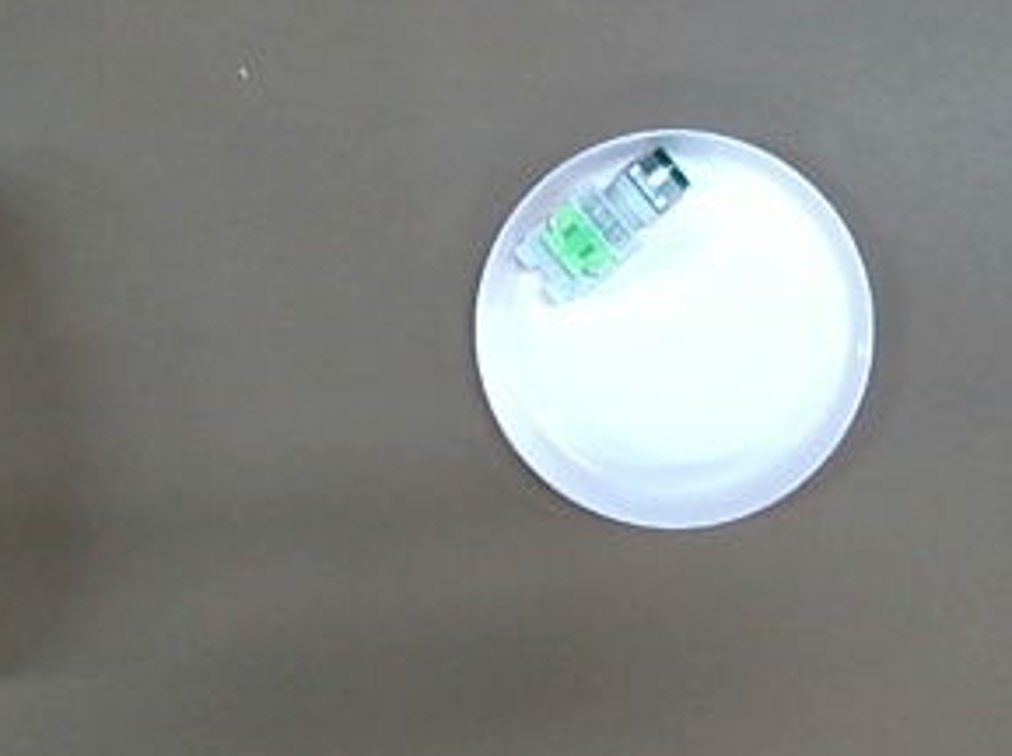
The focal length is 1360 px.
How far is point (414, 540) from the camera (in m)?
0.658
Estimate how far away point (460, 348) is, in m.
0.650
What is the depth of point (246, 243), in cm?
64.7
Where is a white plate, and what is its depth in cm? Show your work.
Location: (681, 397)
Edges: (477, 329), (873, 329)
Apparent size = 873 - 477 = 396 px
Physical size ~ 18.6 cm
Distance = focal length * physical size / apparent size = 1360 * 18.6 / 396 = 63.9 cm
